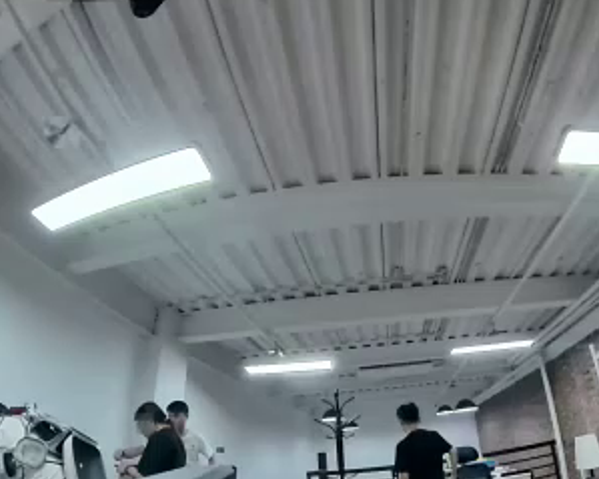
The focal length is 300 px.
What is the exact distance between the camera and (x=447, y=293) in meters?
3.01

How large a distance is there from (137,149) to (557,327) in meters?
4.95

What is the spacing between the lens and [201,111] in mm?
1874

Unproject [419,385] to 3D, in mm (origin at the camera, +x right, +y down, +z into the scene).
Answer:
(2199, 2723, 4930)

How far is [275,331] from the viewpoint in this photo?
11.297ft

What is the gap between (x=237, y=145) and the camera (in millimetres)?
2054

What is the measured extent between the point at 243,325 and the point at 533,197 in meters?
3.13

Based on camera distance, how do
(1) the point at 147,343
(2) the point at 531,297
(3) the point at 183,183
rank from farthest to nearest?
1. (1) the point at 147,343
2. (2) the point at 531,297
3. (3) the point at 183,183

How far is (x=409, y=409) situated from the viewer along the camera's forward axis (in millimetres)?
1933

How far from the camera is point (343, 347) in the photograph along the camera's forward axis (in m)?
4.77

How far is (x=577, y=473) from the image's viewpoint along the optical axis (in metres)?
2.24

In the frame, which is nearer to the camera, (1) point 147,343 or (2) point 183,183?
(2) point 183,183

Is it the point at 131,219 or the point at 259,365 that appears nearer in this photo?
the point at 131,219

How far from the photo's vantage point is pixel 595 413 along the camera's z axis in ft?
7.35

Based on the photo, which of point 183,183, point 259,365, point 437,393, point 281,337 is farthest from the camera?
point 437,393

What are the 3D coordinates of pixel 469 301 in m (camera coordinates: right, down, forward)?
(1.816, 0.602, 2.875)

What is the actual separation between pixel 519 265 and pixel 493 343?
3.920 feet

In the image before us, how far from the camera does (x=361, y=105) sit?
69.79 inches

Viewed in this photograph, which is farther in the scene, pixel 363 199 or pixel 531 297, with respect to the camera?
pixel 531 297

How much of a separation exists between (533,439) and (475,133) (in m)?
5.67

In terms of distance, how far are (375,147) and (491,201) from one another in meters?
0.85

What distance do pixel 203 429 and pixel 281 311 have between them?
2.30 metres

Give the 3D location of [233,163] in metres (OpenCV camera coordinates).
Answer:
(-0.440, -0.505, 2.152)
